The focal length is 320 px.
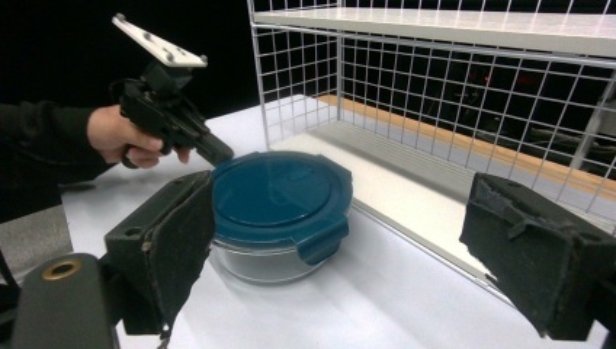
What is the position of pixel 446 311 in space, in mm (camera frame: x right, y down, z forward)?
(113, 110, 252)

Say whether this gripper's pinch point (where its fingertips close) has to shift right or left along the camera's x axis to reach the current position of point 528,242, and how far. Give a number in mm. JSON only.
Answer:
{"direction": "right", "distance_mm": 42}

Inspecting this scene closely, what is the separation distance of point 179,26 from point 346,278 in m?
0.793

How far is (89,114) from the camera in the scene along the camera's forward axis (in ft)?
1.180

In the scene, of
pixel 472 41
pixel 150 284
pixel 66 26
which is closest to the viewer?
pixel 150 284

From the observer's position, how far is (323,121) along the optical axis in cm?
58.4

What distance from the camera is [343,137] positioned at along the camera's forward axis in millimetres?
507

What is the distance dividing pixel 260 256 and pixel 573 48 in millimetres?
241

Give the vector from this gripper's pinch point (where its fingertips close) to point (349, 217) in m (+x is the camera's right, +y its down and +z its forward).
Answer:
(0.040, 0.040, 0.247)

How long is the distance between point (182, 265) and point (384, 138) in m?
0.450

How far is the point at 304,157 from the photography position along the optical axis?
1.134 feet

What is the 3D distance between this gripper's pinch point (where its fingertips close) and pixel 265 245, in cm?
14.4

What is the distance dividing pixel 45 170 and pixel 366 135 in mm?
433

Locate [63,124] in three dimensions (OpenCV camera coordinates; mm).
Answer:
(-275, -58, 353)

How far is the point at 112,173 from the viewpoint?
464mm

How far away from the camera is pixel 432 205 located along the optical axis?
0.346m

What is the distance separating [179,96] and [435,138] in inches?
14.47

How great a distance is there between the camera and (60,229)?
4.172 ft

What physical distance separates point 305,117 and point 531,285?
0.550 meters

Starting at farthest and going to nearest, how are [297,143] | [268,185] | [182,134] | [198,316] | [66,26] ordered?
[66,26] → [297,143] → [182,134] → [268,185] → [198,316]

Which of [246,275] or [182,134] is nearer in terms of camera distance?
[246,275]

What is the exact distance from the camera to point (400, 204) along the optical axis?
0.351 meters

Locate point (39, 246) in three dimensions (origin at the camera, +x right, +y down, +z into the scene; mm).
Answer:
(-1014, 271, 1189)

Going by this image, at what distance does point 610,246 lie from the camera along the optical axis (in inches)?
2.38

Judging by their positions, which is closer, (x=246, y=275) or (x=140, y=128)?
(x=246, y=275)

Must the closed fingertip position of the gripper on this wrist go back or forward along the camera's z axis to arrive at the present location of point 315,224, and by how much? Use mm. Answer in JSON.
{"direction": "forward", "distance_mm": 144}

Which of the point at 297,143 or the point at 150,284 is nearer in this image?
the point at 150,284
